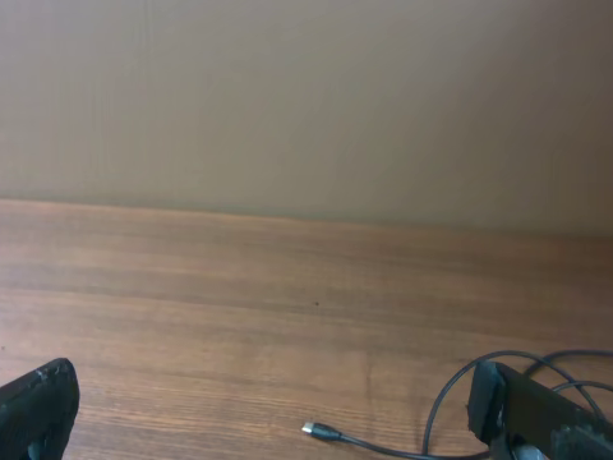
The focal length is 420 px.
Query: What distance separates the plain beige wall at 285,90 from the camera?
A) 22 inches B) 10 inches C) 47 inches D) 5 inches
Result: A) 22 inches
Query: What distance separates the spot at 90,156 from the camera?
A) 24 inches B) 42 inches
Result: A) 24 inches
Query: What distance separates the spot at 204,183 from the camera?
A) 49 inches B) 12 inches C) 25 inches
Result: C) 25 inches
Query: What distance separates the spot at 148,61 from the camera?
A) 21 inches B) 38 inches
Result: A) 21 inches
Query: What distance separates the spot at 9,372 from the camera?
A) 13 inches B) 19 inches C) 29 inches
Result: A) 13 inches
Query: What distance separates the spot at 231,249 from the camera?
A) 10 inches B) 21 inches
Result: B) 21 inches
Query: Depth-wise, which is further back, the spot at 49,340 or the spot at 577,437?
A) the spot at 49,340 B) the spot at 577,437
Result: A) the spot at 49,340
